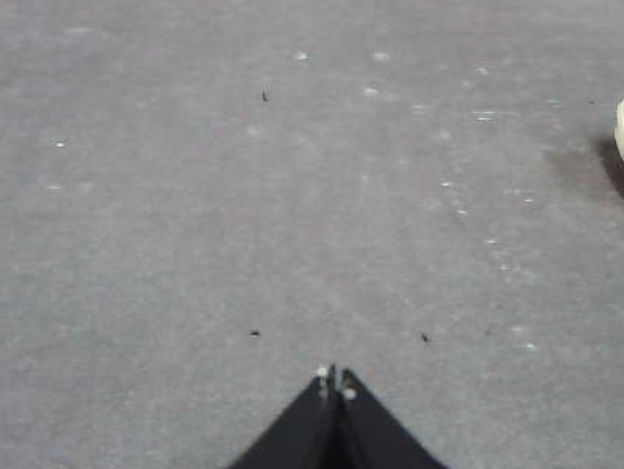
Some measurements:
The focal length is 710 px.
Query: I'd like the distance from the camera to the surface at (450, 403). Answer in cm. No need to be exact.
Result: Its depth is about 27 centimeters.
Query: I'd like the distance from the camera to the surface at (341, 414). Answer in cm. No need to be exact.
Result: Its depth is about 11 centimeters.
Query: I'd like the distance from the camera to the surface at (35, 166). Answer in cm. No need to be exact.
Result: Its depth is about 41 centimeters.
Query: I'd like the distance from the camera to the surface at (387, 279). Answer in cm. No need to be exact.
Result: Its depth is about 33 centimeters.
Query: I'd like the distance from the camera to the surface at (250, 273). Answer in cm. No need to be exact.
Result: Its depth is about 34 centimeters.
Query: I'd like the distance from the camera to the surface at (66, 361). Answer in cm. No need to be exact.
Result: Its depth is about 29 centimeters.
